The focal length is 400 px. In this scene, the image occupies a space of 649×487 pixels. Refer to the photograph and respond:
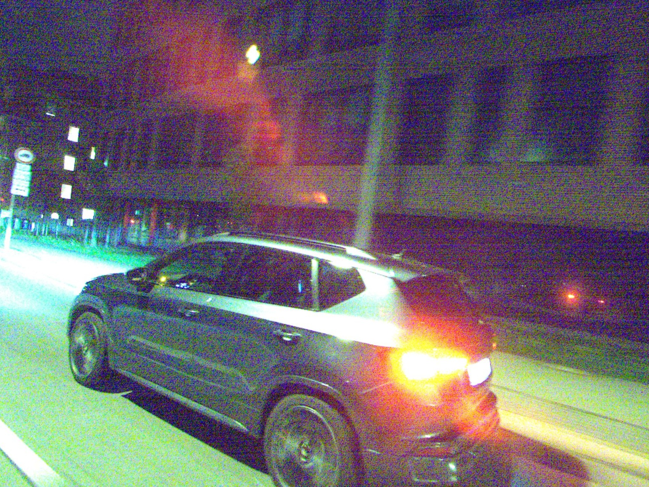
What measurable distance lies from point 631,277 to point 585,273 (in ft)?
7.79

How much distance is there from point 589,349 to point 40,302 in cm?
1097

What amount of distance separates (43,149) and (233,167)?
35536mm

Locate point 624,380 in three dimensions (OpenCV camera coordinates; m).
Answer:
(5.02, 2.20, 6.39)

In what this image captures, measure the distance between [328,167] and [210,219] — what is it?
10081 mm

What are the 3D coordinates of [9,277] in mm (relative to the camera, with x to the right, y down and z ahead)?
(-7706, 820, 10171)

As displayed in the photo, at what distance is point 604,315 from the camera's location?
37.2 feet

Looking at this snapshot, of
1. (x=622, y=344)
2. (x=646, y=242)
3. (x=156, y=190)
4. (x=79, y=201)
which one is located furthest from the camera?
(x=79, y=201)

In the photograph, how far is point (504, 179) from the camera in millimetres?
11396

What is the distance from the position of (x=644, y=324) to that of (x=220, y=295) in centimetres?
1243

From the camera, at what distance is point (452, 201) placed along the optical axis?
1222cm

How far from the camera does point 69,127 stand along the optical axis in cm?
4128

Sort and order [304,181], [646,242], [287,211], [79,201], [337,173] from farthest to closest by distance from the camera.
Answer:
[79,201], [287,211], [304,181], [337,173], [646,242]

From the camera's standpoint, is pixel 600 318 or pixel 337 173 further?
pixel 337 173

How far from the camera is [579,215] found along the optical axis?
10.2 meters

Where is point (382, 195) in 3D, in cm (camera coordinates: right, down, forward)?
(200, -159, 1370)

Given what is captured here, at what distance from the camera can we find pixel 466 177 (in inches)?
475

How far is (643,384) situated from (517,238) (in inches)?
278

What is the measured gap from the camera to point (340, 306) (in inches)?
144

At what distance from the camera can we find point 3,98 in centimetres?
4370

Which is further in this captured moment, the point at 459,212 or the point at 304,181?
the point at 304,181

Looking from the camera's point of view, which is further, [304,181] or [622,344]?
[304,181]

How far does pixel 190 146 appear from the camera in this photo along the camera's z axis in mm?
21929
